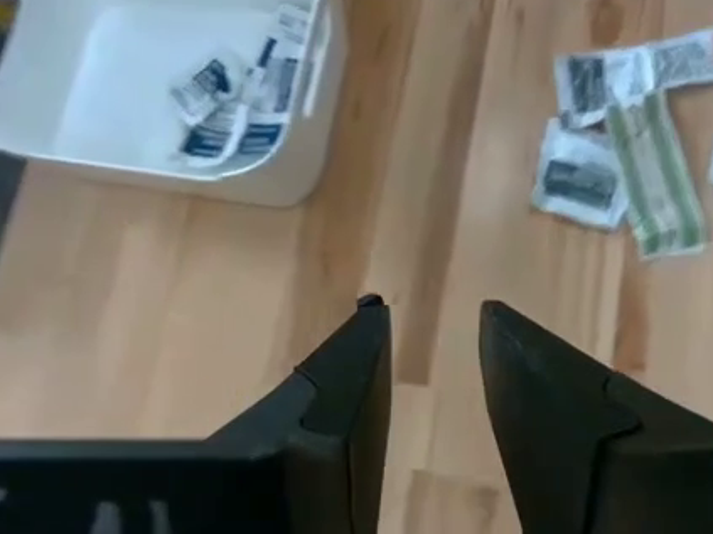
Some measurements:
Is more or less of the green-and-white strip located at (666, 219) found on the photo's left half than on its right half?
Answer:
less
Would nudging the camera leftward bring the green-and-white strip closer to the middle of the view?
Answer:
no
